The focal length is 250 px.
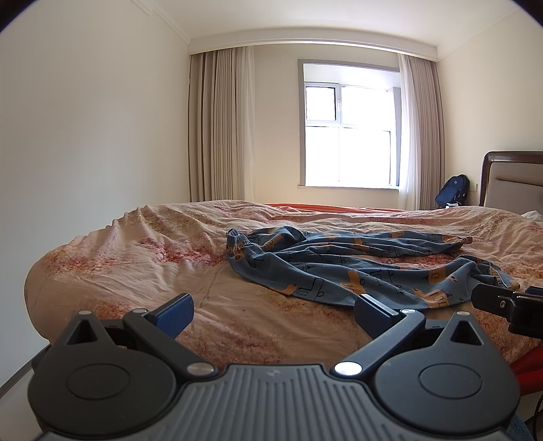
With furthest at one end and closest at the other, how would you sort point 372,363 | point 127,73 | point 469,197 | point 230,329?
point 469,197
point 127,73
point 230,329
point 372,363

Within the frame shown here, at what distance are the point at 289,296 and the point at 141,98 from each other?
7.250 feet

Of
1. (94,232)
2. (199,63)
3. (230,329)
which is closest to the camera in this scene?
(230,329)

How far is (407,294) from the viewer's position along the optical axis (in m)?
0.326

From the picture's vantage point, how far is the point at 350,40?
2.209 metres

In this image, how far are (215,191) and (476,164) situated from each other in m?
2.946

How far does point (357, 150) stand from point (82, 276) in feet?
12.146

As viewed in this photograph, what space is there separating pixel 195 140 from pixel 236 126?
1.719 feet

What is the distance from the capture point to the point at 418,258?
503 mm

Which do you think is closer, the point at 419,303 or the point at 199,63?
the point at 419,303

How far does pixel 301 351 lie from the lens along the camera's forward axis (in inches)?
10.72

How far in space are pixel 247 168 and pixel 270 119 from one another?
2.223 feet

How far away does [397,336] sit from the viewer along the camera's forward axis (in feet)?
0.245

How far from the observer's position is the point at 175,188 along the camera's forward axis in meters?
2.554

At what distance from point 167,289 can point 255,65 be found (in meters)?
3.140

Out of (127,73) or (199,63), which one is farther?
(199,63)

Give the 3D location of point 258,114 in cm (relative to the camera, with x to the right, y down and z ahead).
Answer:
(-19.0, -145.7, 278.7)

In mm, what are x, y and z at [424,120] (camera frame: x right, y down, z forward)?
(1846, -1413, 2449)

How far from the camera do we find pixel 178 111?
2428 millimetres

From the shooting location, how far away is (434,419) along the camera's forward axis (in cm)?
3.5

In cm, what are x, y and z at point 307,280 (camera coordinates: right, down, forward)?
(5.0, 6.6, 36.7)

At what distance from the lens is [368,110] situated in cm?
326.9

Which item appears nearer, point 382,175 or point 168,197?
point 168,197
